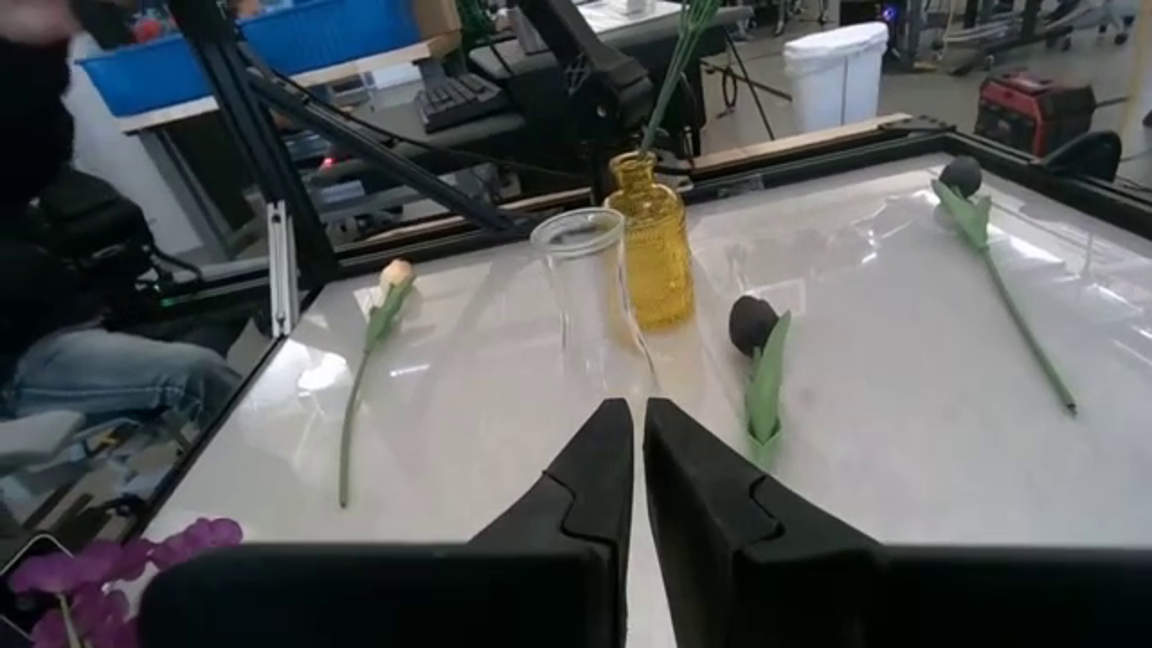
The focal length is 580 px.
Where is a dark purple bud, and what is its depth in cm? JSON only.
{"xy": [751, 324], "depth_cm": 38.7}
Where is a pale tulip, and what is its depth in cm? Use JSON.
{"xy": [395, 279], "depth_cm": 58.5}
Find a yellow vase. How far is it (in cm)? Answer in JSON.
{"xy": [652, 242], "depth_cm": 42.8}
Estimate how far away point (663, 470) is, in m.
0.084
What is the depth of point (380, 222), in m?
0.804
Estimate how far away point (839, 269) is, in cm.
48.4
